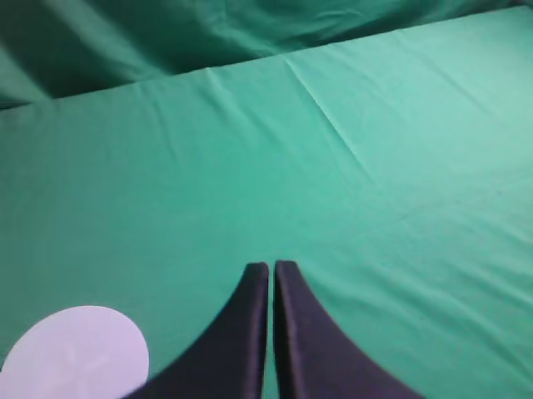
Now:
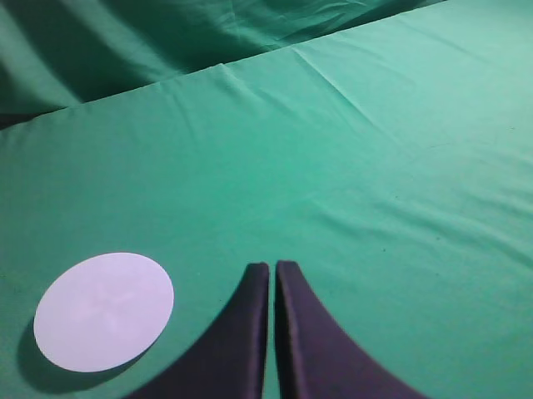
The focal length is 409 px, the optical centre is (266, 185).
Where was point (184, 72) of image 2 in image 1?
[167, 72]
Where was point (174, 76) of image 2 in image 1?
[155, 77]
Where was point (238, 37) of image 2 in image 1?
[227, 40]
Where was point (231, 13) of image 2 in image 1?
[222, 13]
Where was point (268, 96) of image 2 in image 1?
[256, 117]
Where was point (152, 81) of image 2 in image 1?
[131, 80]
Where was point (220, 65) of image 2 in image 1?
[206, 70]
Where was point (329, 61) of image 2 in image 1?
[322, 82]
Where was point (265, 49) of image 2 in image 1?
[256, 55]
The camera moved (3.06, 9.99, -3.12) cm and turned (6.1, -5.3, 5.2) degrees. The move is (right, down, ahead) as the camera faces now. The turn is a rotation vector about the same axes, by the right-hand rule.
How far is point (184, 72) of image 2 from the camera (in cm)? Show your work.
Same point in image 1: (167, 72)
Lens distortion: small
Without the rotation = (167, 72) rotated by (-6.1, 5.3, -5.2) degrees = (201, 127)
Shift in y = 127 − 72 = 55 px
Pixels from centre = 127 − 185 = -58 px
Depth = (focal length × move down − pixels from centre × move ahead) / shift = (409 × 9.99 − (-58) × (-3.12)) / 55 = (4085.91 − 180.96) / 55 = 3904.95 / 55 = 71.0 cm
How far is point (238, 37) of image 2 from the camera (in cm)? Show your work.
Same point in image 1: (227, 40)
Lens distortion: small
Without the rotation = (227, 40) rotated by (-6.1, 5.3, -5.2) degrees = (255, 90)
Shift in y = 90 − 37 = 53 px
Pixels from centre = 90 − 185 = -95 px
Depth = (focal length × move down − pixels from centre × move ahead) / shift = (409 × 9.99 − (-95) × (-3.12)) / 53 = (4085.91 − 296.4) / 53 = 3789.51 / 53 = 71.5 cm
